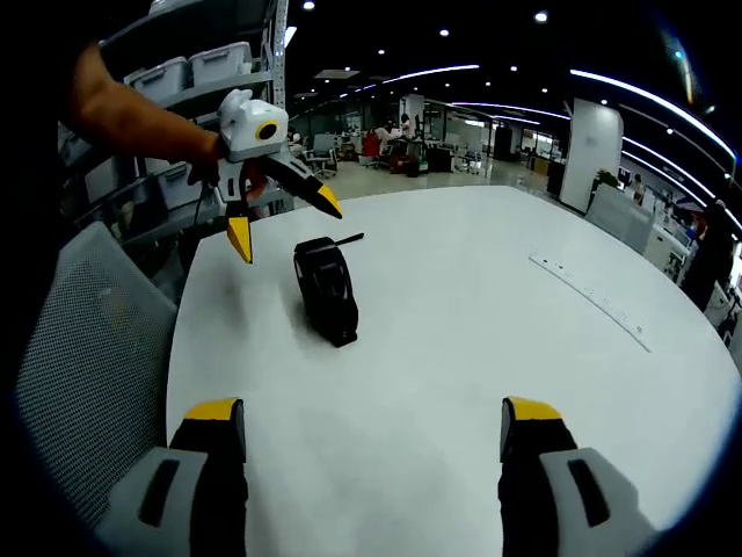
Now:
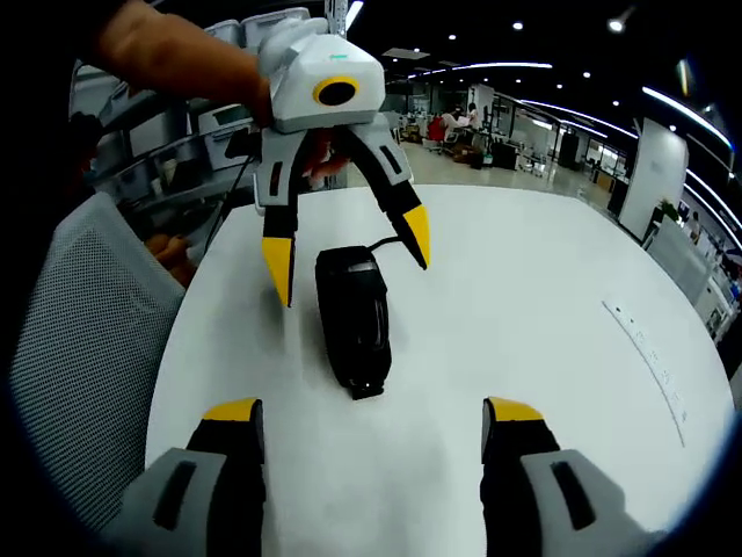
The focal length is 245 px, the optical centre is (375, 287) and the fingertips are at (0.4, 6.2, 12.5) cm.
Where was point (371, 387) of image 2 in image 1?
[347, 335]
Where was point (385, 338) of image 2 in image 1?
[351, 295]
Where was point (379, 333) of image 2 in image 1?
[346, 290]
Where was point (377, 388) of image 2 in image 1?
[352, 335]
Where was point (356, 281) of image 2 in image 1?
[323, 255]
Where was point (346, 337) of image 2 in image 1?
[321, 294]
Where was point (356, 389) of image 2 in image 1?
[336, 339]
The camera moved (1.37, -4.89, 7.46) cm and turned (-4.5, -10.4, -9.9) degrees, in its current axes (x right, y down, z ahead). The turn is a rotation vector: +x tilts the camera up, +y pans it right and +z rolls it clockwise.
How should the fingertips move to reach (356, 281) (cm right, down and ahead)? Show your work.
Same point in image 1: (323, 255)
Lens distortion: small
Corrected for the turn = (323, 255) rotated by (4.5, 10.4, 9.9) degrees = (375, 231)
Parallax in y = 231 - 281 = -50 px
Pixels from centre = 231 - 287 = -56 px
Depth = (focal length * move down - pixels from centre * move ahead) / parallax = (245 * (-4.89) - (-56) * 7.46) / (-50) = (-1198.05 - (-417.76)) / (-50) = -780.29 / (-50) = 15.6 cm
Right of the camera = (x - centre x) * depth / focal length = (356 - 375) * 15.6 / 245 = -1.2 cm
Down from the camera = (y - centre y) * depth / focal length = (281 - 287) * 15.6 / 245 = -0.4 cm
From the fingertips = (right, down, depth) - fingertips = (-1.2, -0.4, 15.6) - (0.4, 6.2, 12.5) = (-1.6, -6.6, 3.1) cm
If I closed now, would that point be between the fingertips? no
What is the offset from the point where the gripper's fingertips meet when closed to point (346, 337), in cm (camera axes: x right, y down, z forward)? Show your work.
Same point in image 1: (321, 294)
Lens distortion: small
Corrected for the turn = (321, 294) rotated by (4.5, 10.4, 9.9) degrees = (367, 269)
Parallax in y = 269 - 337 = -68 px
Pixels from centre = 269 - 287 = -18 px
Depth = (focal length * move down - pixels from centre * move ahead) / parallax = (245 * (-4.89) - (-18) * 7.46) / (-68) = (-1198.05 - (-134.28)) / (-68) = -1063.77 / (-68) = 15.6 cm
Right of the camera = (x - centre x) * depth / focal length = (346 - 375) * 15.6 / 245 = -1.8 cm
Down from the camera = (y - centre y) * depth / focal length = (337 - 287) * 15.6 / 245 = 3.2 cm
From the fingertips = (right, down, depth) - fingertips = (-1.8, 3.2, 15.6) - (0.4, 6.2, 12.5) = (-2.2, -3.0, 3.1) cm
If I closed now, would that point be between the fingertips? no
